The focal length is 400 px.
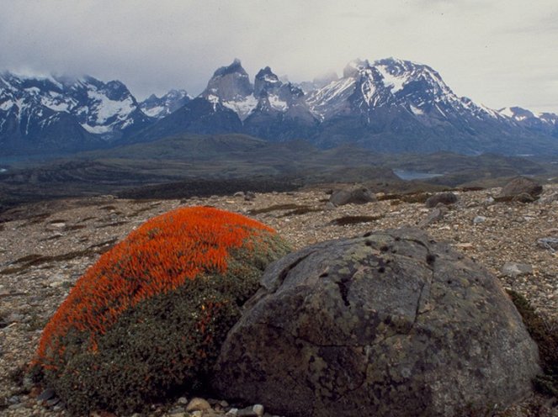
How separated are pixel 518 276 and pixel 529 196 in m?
15.0

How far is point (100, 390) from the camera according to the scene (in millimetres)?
7730

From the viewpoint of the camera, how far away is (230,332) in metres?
8.25

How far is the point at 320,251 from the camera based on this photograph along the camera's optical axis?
30.2 feet

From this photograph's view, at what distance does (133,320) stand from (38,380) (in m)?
2.93

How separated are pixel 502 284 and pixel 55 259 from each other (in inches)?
1102

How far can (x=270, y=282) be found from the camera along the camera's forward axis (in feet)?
29.4

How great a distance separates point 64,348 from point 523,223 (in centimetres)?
1897

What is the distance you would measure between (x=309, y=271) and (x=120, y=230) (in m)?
32.9

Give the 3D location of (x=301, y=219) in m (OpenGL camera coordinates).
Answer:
(1.68, -0.84, -29.38)

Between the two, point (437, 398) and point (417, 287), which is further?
point (417, 287)

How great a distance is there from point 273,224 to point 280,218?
3124 millimetres

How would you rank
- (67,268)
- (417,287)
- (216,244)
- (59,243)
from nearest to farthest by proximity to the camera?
(417,287) → (216,244) → (67,268) → (59,243)

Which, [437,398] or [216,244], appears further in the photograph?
[216,244]

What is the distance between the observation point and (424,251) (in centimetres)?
906

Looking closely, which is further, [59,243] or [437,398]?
[59,243]

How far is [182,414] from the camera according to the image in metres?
7.33

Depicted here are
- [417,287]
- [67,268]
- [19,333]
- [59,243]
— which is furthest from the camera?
[59,243]

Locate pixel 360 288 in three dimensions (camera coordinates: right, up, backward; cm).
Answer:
(154, -152, -750)

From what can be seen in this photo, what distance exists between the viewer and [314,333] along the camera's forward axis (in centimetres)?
727

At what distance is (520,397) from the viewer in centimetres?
675

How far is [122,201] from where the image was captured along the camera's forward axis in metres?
66.7

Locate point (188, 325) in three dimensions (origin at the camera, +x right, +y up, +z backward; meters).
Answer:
(-1.93, -2.49, -8.41)
